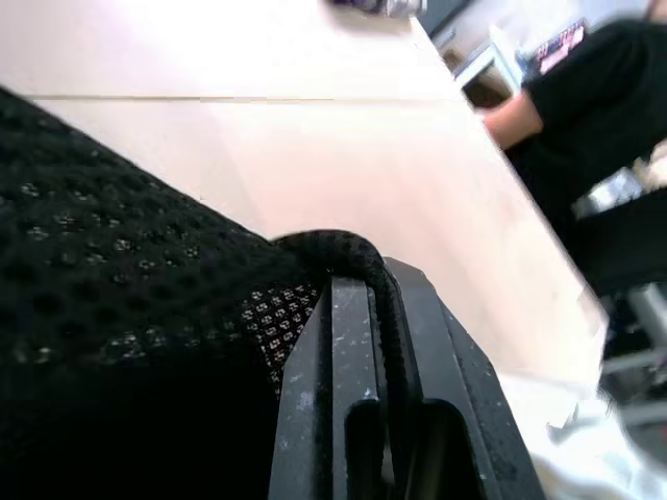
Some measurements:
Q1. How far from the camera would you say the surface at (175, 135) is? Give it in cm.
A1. ~21.3 centimetres.

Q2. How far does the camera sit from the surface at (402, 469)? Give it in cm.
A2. ~5.9 centimetres.

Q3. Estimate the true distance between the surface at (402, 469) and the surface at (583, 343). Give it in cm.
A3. ~48.8 centimetres.

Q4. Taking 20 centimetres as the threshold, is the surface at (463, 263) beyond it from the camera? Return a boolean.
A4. True

